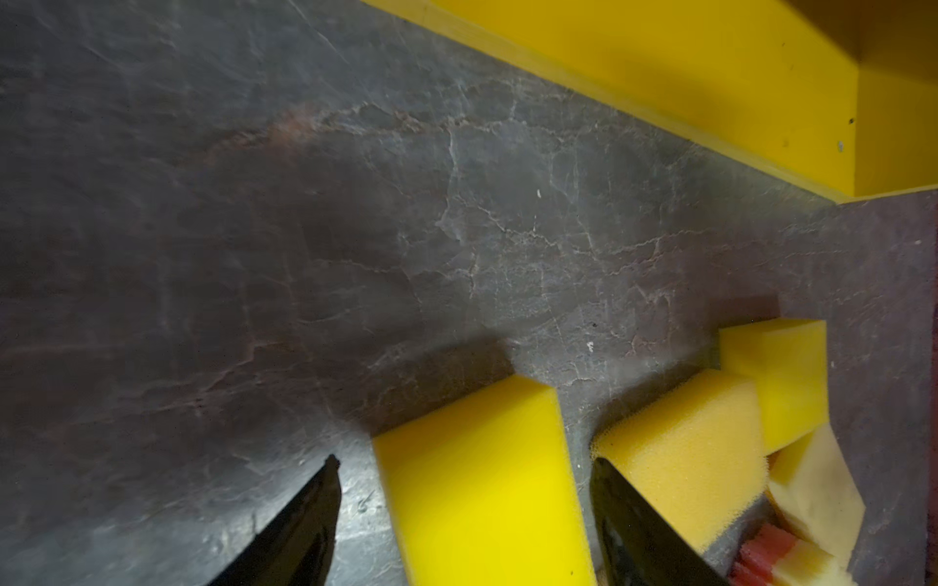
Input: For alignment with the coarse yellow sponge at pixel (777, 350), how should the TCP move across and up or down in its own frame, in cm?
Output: 19.8 cm right, 3.6 cm down.
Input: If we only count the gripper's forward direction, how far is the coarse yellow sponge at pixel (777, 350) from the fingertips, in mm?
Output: Around 106 mm.
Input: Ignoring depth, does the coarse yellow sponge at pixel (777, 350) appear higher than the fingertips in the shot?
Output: Yes.
